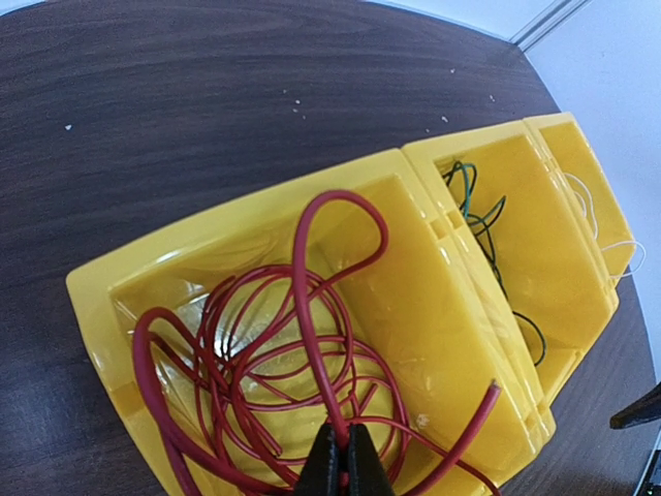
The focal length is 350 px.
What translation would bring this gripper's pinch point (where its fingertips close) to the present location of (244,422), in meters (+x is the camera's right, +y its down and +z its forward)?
(-0.043, 0.019, 0.044)

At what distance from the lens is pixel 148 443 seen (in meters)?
0.07

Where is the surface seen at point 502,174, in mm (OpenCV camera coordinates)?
(101, -52, 194)

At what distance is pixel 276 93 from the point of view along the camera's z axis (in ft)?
0.68

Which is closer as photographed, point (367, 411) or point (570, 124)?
point (367, 411)

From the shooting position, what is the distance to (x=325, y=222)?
0.482 ft

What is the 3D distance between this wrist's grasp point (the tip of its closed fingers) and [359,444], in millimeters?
18

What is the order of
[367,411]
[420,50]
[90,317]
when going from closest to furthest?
1. [90,317]
2. [367,411]
3. [420,50]

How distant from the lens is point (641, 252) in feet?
1.35

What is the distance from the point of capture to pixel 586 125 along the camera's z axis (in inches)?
17.75

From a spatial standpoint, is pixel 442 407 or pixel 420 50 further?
pixel 420 50

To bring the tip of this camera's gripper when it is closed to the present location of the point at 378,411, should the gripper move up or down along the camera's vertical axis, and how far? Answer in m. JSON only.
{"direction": "down", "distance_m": 0.029}

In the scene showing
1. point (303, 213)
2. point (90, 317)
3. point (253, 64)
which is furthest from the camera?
point (253, 64)

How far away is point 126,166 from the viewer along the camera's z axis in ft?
0.50

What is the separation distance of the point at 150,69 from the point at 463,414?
0.847 feet

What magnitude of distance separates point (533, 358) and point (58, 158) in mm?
323

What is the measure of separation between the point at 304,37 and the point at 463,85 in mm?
175

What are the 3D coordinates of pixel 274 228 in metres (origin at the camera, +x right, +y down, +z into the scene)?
(-0.020, -0.009, 0.106)

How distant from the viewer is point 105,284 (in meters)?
0.07

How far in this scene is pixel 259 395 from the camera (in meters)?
0.15

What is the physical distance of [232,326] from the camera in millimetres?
152

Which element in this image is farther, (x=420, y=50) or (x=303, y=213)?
(x=420, y=50)

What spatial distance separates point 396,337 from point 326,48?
0.22 meters

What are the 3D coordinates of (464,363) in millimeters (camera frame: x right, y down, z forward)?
(50, 42, 128)

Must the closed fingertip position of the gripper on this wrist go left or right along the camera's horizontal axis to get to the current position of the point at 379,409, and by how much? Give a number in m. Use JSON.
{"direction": "right", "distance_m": 0.020}

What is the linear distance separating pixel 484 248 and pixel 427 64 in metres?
0.19

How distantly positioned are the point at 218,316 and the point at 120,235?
63 mm
